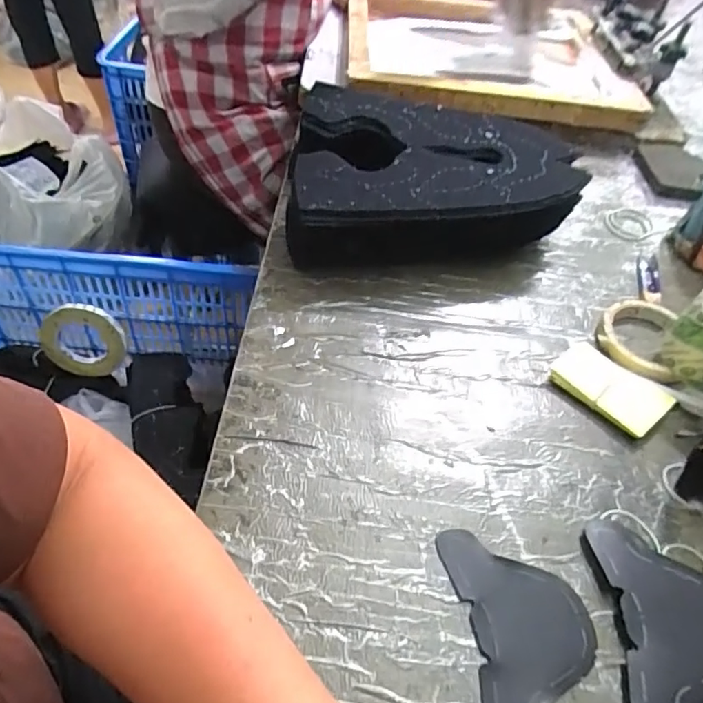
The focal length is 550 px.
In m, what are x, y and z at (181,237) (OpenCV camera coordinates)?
(-0.346, -0.228, 1.095)

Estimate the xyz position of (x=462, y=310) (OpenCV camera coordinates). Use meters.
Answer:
(0.110, -0.041, 0.566)

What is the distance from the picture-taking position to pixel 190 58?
32.01 inches

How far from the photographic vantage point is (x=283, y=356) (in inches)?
19.50

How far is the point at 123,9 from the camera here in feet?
7.425

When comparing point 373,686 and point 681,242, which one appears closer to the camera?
point 373,686

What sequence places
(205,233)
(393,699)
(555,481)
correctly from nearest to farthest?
(393,699) < (555,481) < (205,233)

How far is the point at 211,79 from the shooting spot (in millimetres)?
815

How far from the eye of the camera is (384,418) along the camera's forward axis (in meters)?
0.467

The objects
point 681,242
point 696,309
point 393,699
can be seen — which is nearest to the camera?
point 393,699

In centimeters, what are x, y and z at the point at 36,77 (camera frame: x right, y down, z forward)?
(-123.9, -107.0, 210.6)

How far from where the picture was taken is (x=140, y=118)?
1.305m

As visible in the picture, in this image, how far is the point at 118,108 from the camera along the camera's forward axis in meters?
1.308

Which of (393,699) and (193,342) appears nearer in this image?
(393,699)

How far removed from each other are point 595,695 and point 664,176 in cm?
66.1

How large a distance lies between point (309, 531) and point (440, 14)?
887 millimetres

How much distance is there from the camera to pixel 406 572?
38.6 centimetres

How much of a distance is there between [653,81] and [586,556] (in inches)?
30.35

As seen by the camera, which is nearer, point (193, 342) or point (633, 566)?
point (633, 566)

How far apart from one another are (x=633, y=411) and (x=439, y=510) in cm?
19.5

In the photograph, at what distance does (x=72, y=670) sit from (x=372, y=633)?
0.215 m

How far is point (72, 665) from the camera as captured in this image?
14.75 inches

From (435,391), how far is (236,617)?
0.284 m
